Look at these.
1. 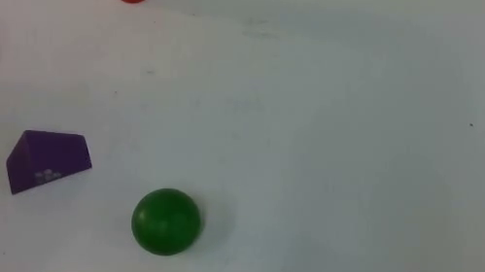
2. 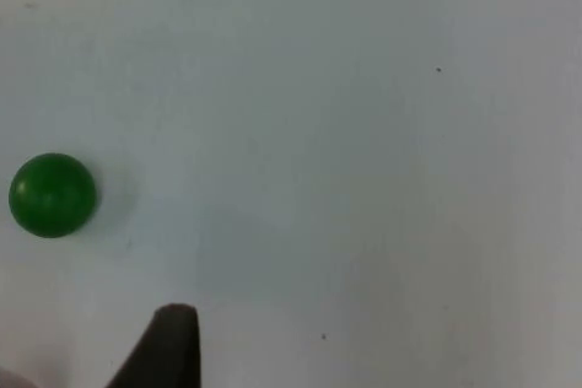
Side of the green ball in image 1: left.
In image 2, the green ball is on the left.
